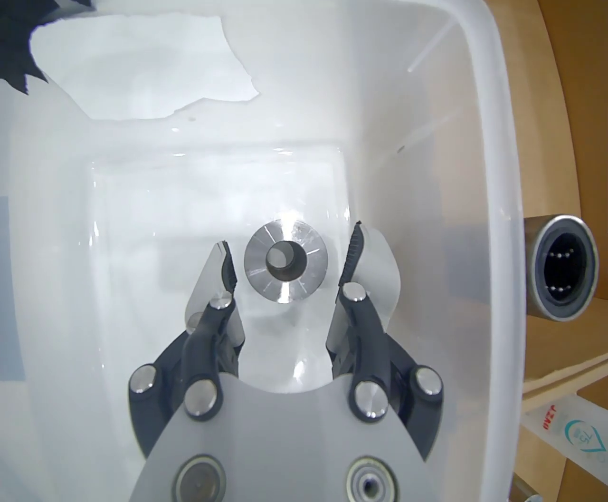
Is pixel (x=372, y=95) less than 0.18 meters away from where the picture was taken?
Yes.
Is pixel (x=285, y=344) less than 0.07 meters away from where the picture was taken?
No.
Is pixel (x=445, y=146) less than 0.1 meters away from where the picture was taken?
Yes.
